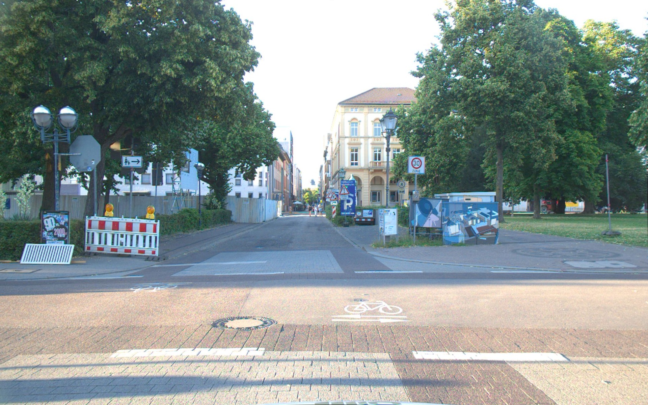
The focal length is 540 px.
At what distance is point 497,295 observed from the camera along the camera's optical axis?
827cm

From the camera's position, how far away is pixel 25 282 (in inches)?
413

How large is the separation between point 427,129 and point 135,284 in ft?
148

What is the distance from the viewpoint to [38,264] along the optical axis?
13292 mm

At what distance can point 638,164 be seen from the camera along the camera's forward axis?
155 feet

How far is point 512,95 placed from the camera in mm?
28562

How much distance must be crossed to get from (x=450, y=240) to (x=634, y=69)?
9.73m

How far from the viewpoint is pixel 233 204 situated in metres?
45.3

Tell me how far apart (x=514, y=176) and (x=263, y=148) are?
18300 millimetres

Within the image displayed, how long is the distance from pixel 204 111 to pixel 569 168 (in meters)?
25.7

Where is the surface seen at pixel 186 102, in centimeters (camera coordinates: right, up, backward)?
(-479, 309, -1820)

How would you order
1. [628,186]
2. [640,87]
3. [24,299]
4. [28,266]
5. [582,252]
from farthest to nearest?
[628,186] > [640,87] > [582,252] > [28,266] > [24,299]

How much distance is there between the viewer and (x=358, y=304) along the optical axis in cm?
752

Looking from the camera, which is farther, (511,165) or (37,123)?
(511,165)

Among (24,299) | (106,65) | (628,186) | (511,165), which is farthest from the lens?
(628,186)

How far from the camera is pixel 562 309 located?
7.32 m

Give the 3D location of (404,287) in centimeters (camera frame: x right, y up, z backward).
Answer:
(123, -138, -897)

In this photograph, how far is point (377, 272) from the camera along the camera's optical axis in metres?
11.2

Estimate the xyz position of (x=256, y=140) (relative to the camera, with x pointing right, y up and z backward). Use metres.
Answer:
(-5.33, 4.11, -40.02)

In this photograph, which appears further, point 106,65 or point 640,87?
point 640,87

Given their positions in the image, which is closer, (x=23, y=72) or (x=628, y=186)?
(x=23, y=72)

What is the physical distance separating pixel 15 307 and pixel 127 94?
1091 cm

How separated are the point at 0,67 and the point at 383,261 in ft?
38.6
